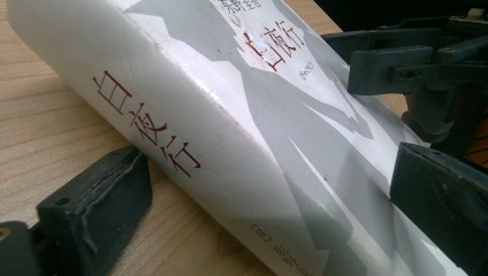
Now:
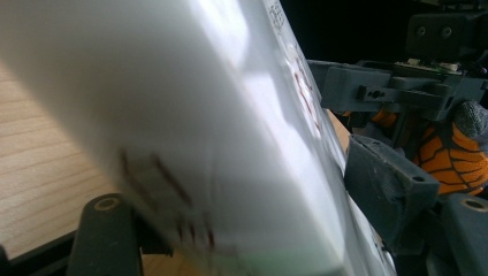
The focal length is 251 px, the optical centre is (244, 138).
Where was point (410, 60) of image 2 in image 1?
moved
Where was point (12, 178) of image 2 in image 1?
[30, 123]
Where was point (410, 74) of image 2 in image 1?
moved
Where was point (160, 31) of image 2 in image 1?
out of view
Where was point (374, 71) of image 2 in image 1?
moved
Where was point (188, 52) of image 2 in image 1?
out of view
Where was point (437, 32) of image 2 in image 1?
out of view
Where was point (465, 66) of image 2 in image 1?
out of view
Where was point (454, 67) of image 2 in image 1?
out of view
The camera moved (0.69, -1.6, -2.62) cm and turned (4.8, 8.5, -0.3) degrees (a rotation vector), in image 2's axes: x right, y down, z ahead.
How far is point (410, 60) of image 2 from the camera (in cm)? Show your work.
Match in image 1: it moved, so can't triangulate
Depth ~ 20.2 cm
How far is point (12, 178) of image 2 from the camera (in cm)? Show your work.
Match in image 1: (30, 123)
Lens distortion: small
With the camera's turn undone = (30, 123) rotated by (-4.8, -8.5, 0.3) degrees = (-44, 142)
Parallax in x = -44 - 12 = -56 px
Pixels from centre = -44 - 244 = -288 px
Depth = (focal length * move right - pixels from centre * move ahead) / parallax = (251 * 0.69 - (-288) * (-2.62)) / (-56) = (173.19 - 754.56) / (-56) = -581.37 / (-56) = 10.4 cm
